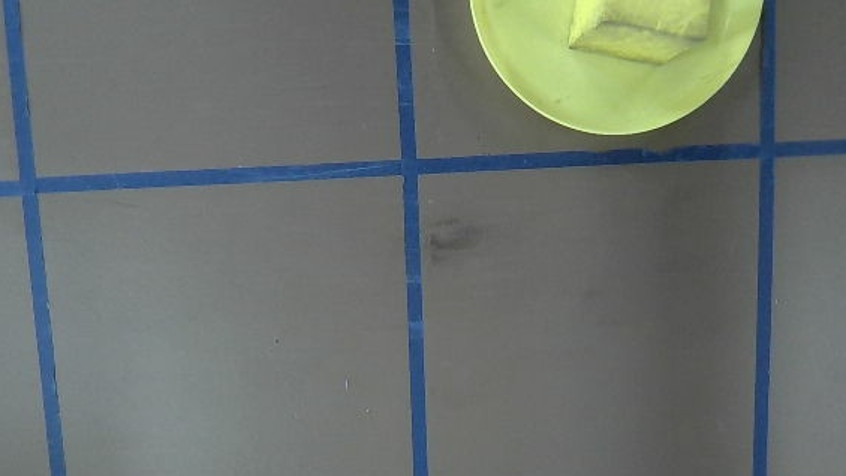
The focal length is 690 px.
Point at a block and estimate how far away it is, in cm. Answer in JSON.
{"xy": [638, 12], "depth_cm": 38.4}
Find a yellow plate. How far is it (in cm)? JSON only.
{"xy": [521, 2], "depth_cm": 43.4}
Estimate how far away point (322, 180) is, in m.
0.448
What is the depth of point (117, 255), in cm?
44.9
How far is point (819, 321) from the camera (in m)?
0.473
